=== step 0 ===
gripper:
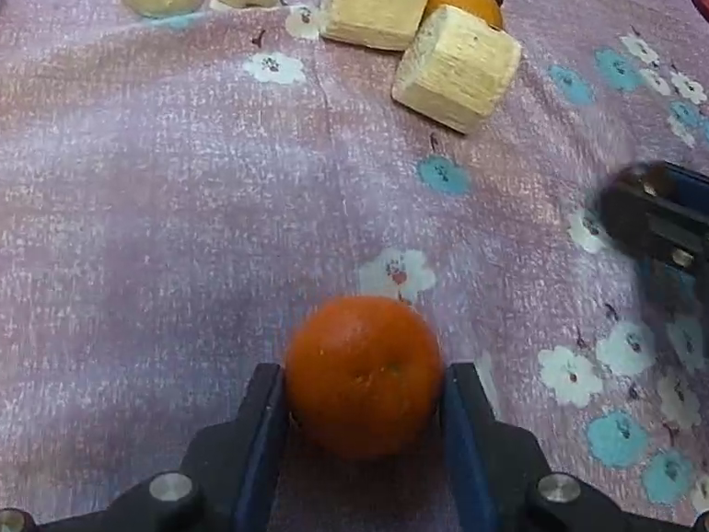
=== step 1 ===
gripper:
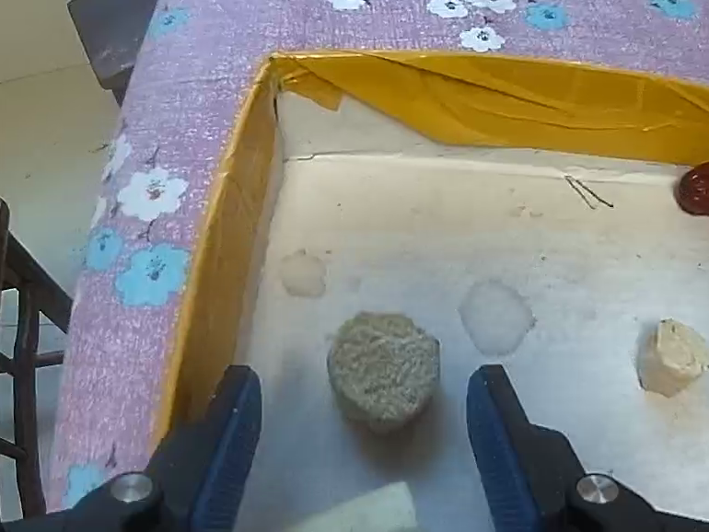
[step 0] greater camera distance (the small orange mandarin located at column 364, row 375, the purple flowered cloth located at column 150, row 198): The purple flowered cloth
